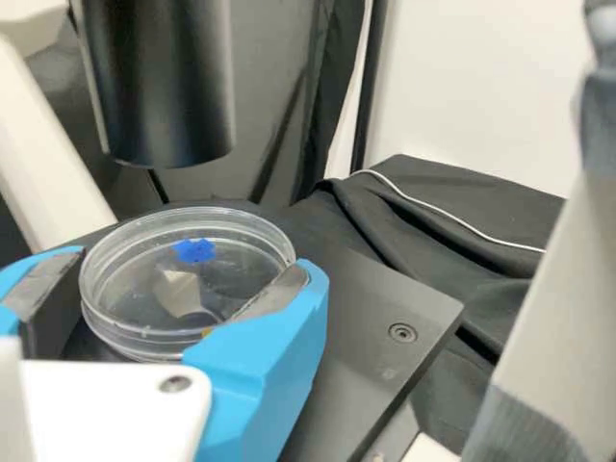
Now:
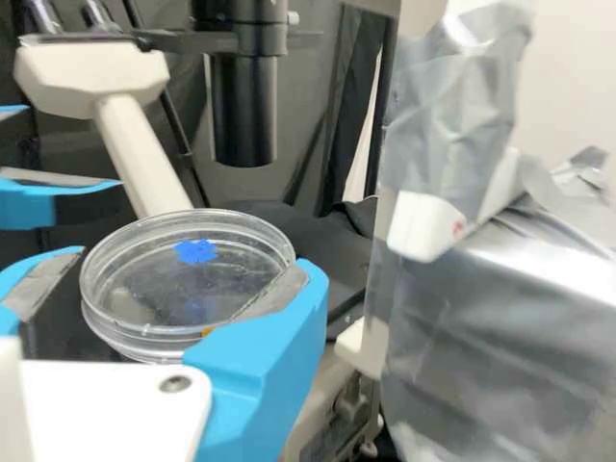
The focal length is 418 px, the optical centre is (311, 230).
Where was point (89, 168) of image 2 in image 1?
hidden
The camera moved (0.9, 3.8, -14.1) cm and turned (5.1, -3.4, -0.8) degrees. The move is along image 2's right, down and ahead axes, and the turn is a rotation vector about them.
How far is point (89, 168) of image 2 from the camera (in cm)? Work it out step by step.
In image 1: hidden, so can't triangulate
Depth ≈ 83.0 cm
